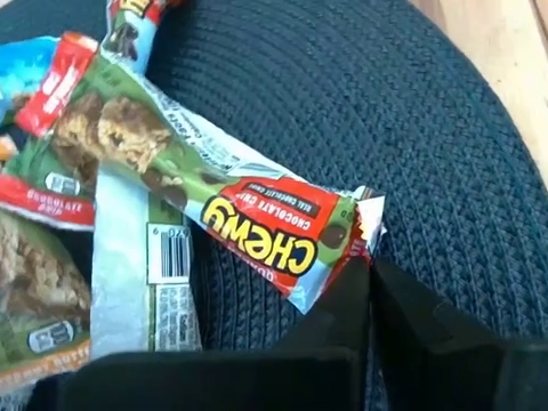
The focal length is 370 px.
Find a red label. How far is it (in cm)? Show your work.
Pixel: (39, 113)
Endpoints: (29, 131), (83, 36)
Span in pixels = √((83 − 29)² + (131 − 36)²) = 109 px
Physical span ≈ 4.1 cm
Distance = focal length × physical span ÷ span in pixels = 370 × 4.1 ÷ 109 = 13.9 cm
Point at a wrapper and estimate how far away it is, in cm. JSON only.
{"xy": [3, 69], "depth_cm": 16.3}
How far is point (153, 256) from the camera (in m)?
0.116
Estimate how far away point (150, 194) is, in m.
0.122
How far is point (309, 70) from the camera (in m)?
0.136
